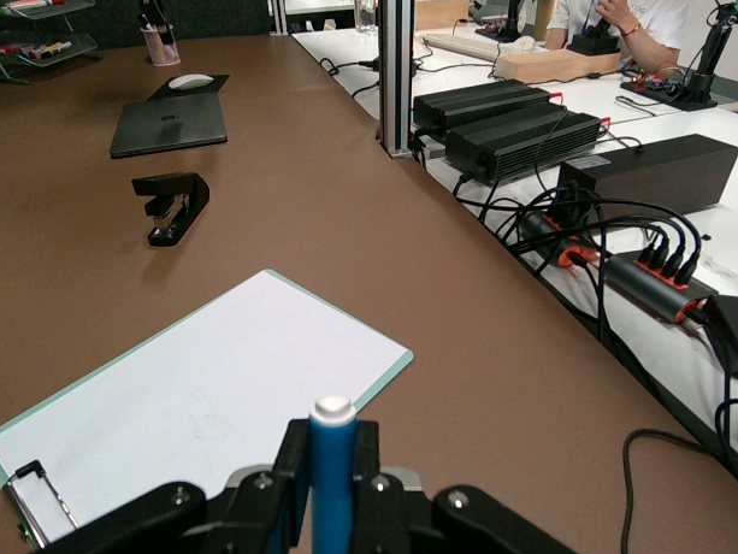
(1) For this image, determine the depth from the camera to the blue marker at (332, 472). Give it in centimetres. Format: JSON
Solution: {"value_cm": 14.4}
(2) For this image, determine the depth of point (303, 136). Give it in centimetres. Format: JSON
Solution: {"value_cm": 90.1}
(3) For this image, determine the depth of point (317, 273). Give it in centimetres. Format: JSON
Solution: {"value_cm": 55.0}
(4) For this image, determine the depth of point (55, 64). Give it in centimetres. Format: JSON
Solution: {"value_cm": 147.9}
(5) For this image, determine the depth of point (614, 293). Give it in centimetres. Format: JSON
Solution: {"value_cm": 52.0}
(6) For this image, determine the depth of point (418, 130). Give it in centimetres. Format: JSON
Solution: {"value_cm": 85.7}
